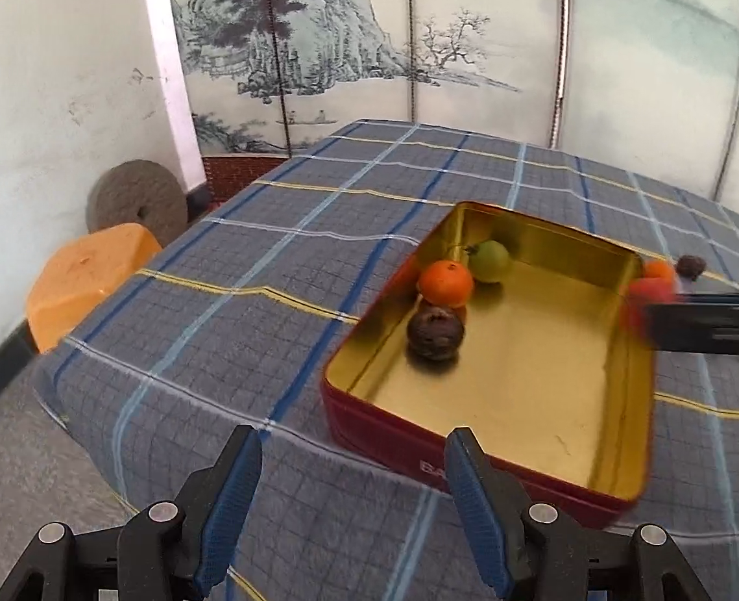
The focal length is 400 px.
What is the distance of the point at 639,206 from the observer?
477 mm

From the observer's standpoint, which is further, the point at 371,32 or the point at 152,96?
the point at 152,96

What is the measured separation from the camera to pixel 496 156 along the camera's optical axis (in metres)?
0.59

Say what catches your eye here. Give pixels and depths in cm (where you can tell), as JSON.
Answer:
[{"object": "red fruit", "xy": [638, 299]}, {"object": "orange stool", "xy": [89, 281], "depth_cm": 65.1}, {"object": "orange fruit", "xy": [445, 281], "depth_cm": 28.9}, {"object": "dark brown fruit", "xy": [435, 332], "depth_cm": 25.9}, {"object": "round stone", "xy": [135, 203], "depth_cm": 137.2}, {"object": "plaid tablecloth", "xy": [233, 338], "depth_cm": 28.7}]

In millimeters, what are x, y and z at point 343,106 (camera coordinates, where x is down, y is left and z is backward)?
(-680, 84, -1278)

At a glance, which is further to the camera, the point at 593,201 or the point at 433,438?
the point at 593,201

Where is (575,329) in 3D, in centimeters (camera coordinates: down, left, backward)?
(2.1, -16.4, -28.8)

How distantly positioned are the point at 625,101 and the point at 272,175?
863 millimetres

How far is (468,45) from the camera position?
0.93 metres

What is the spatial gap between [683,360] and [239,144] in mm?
1668

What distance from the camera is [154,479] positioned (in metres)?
0.21

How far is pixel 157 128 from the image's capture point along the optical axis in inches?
57.53

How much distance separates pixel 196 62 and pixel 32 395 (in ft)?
4.68

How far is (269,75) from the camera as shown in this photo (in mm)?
1284

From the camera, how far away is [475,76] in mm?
977

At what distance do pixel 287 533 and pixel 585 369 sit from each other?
8.89 inches

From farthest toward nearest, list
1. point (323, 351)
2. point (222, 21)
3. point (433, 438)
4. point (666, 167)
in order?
point (222, 21) > point (666, 167) > point (323, 351) > point (433, 438)

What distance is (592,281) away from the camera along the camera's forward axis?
326 millimetres
